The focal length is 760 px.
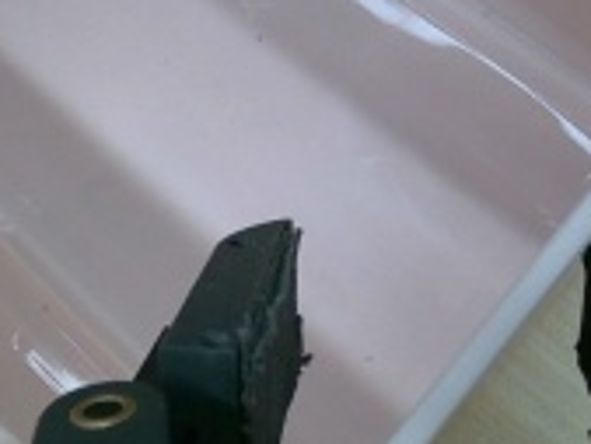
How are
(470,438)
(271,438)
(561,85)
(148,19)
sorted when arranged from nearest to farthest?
(271,438) → (470,438) → (561,85) → (148,19)

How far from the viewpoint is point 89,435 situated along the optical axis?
67mm

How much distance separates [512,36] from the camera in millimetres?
215

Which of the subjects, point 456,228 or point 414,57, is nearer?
point 456,228

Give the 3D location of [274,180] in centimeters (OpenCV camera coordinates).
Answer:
(-0.5, -1.2, 21.3)

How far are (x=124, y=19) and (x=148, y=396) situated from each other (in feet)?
0.623

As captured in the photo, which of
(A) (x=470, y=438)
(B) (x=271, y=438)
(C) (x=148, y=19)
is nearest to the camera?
(B) (x=271, y=438)

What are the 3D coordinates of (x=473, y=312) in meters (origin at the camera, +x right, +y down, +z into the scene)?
(0.046, 0.023, 0.190)

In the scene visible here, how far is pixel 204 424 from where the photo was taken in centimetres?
7.4

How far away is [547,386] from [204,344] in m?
0.135

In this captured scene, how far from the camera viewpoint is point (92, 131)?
0.229m

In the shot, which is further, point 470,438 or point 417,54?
point 417,54

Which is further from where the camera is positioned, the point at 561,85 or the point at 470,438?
the point at 561,85

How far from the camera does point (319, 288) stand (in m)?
0.200

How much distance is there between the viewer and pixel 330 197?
0.208 meters

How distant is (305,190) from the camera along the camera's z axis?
0.211m

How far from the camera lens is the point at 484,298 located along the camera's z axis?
191 mm

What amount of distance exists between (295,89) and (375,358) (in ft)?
0.268

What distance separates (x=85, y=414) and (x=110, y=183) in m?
0.157

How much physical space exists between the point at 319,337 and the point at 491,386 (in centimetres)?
4.5

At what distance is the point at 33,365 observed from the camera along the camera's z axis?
20.7cm

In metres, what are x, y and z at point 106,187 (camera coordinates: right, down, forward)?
(-0.053, -0.010, 0.222)
